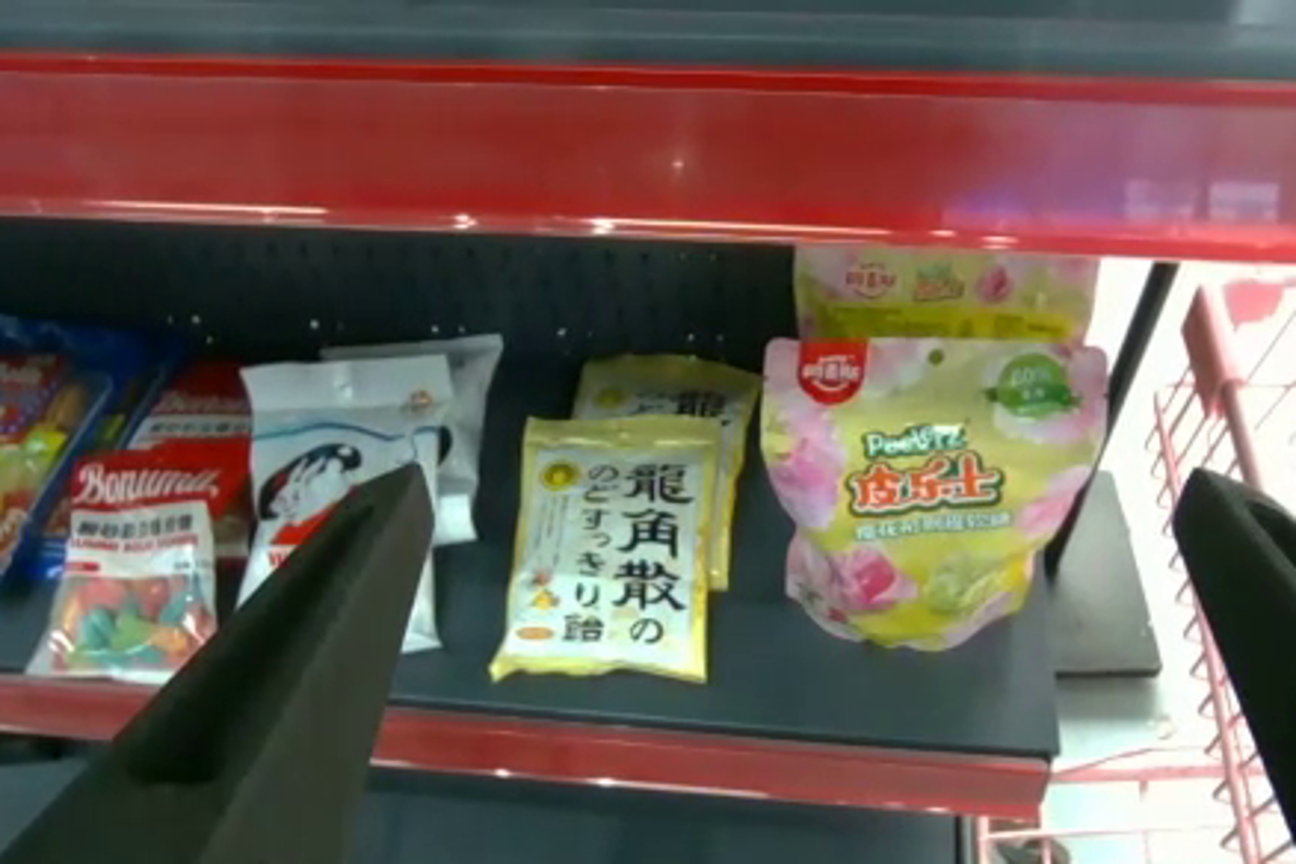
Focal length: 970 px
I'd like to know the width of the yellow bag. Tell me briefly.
roughly 0.127 meters
